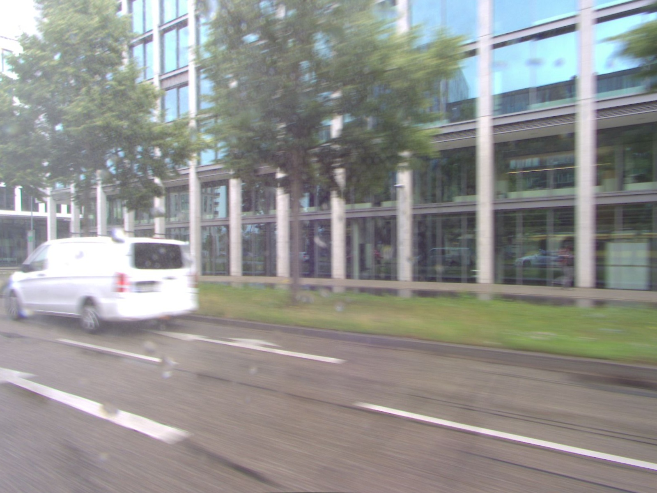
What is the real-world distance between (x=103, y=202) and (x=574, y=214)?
1312 inches

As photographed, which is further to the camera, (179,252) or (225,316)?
(225,316)

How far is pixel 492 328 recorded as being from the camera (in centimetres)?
751

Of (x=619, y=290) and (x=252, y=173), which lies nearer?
(x=252, y=173)

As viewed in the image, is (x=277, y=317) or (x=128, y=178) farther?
(x=128, y=178)

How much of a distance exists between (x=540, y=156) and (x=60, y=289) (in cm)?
1954

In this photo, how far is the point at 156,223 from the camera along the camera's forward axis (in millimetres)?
29471

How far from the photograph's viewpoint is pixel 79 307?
7729mm

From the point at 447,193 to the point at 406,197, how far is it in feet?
39.4

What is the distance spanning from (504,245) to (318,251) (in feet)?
38.5

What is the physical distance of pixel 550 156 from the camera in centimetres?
1899

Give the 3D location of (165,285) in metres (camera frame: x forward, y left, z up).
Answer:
(7.43, 3.07, -0.70)

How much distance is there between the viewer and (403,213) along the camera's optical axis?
20.3 m

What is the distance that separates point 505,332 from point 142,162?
14010mm

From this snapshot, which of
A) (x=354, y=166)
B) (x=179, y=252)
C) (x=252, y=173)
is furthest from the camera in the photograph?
(x=354, y=166)

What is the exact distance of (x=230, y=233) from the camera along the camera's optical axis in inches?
1014

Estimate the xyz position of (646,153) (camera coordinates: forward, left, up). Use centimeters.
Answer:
(2937, -2204, 625)

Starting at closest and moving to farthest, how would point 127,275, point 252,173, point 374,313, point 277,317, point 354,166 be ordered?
point 127,275
point 277,317
point 374,313
point 252,173
point 354,166

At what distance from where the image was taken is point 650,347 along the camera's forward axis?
6422 millimetres

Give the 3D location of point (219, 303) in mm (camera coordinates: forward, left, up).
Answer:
(10543, 2908, -1458)

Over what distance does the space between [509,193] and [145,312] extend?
2938 centimetres

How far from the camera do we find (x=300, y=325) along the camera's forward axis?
8.29 m

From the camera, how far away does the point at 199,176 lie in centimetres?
2758
